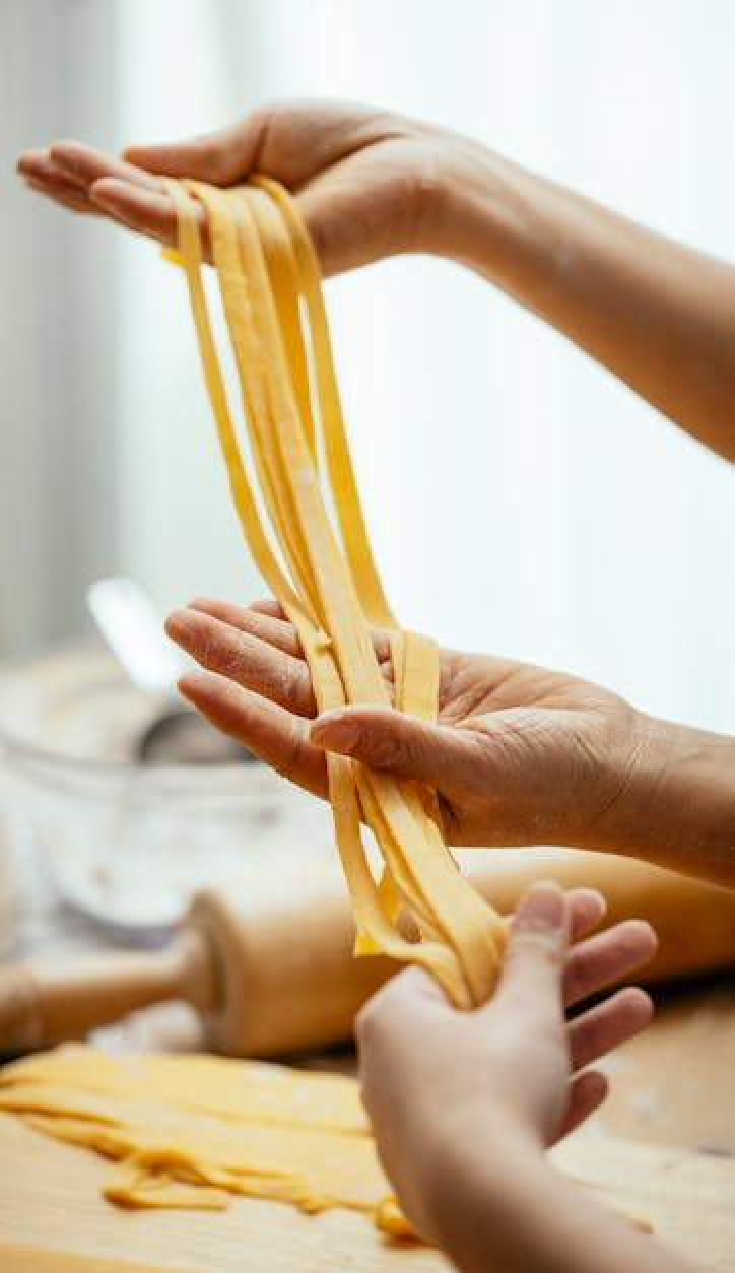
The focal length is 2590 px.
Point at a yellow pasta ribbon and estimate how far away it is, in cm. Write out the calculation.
Pixel: (329, 567)
Opposite edges: (220, 189), (451, 999)
Size in the image = sqrt((451 - 220)**2 + (999 - 189)**2) = 842 px
Physical size ~ 31.0 cm
Depth = focal length * physical size / size in the image = 2590 * 31.0 / 842 = 95.4 cm
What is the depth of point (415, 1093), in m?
0.682
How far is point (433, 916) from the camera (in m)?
0.776
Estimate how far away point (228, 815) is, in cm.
122.8
